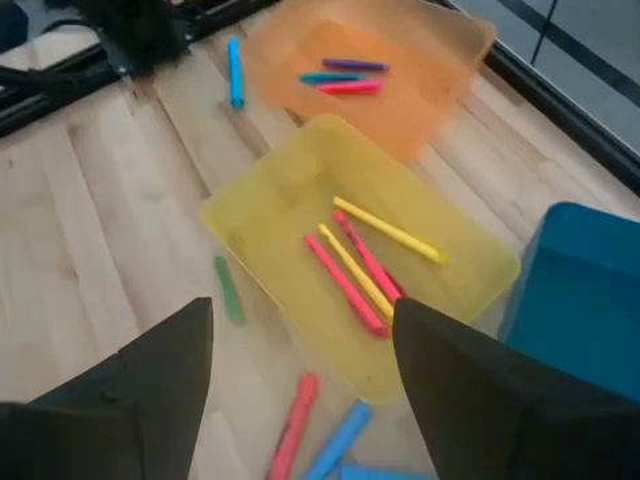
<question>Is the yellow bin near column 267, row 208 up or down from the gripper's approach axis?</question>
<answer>Down.</answer>
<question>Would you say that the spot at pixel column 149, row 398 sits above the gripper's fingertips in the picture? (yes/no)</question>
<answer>No.</answer>
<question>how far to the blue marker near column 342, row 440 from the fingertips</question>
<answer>0.316 metres.</answer>
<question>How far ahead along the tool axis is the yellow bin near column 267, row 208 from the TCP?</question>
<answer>0.395 metres.</answer>
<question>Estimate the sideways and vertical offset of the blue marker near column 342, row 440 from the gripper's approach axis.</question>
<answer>Right 0.056 metres; down 0.240 metres.</answer>
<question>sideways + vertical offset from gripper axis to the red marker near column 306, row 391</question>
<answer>Right 0.026 metres; down 0.215 metres.</answer>
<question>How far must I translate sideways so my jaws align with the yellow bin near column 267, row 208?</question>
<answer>Left 0.010 metres.</answer>
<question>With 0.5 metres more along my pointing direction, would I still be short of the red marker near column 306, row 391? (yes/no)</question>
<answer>No.</answer>
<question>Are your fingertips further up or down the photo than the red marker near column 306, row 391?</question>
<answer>Up.</answer>
